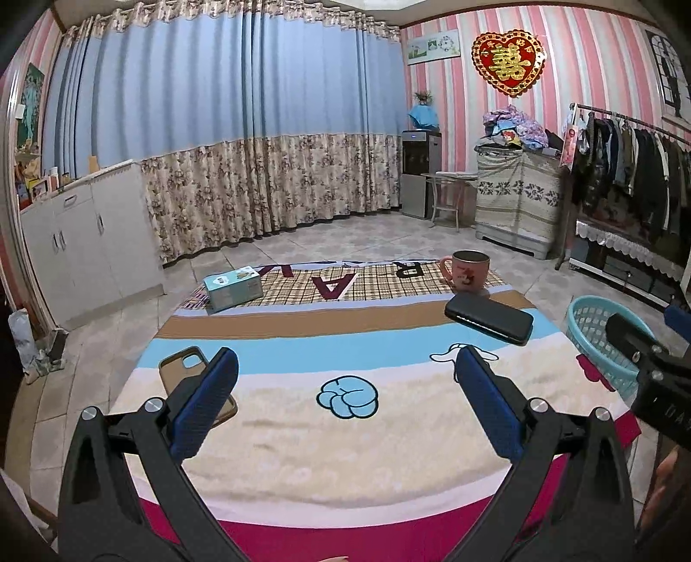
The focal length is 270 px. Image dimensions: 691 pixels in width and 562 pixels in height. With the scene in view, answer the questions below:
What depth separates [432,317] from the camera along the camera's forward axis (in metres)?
0.431

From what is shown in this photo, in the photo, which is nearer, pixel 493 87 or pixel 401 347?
pixel 401 347

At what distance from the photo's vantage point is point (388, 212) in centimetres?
323.4

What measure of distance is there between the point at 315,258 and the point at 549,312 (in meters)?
1.637

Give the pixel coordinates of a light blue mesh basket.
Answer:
(605, 342)

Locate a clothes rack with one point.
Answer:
(626, 173)

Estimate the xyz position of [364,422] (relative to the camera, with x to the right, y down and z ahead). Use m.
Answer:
(0.021, 0.159, 0.258)

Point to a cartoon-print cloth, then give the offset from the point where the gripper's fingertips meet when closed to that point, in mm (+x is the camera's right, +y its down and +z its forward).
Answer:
[346,432], offset (1, 131, 116)

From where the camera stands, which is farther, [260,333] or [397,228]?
[397,228]

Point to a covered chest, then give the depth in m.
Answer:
[518,195], 1.802 m

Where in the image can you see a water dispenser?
(419,173)

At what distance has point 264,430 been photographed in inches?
9.75

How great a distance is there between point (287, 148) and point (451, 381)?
2.539m

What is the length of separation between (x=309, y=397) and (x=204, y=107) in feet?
7.933

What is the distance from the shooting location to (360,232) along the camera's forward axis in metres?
2.546

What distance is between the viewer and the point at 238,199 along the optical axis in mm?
2222

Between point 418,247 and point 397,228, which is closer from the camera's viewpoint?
point 418,247

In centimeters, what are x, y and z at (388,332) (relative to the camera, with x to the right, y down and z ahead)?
(6.6, 8.9, 40.4)

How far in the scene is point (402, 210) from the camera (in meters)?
3.198

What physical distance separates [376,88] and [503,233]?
214.2cm

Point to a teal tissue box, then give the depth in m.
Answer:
(233, 285), 0.478 m

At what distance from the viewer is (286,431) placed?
0.815 feet

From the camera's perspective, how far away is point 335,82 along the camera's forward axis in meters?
2.290
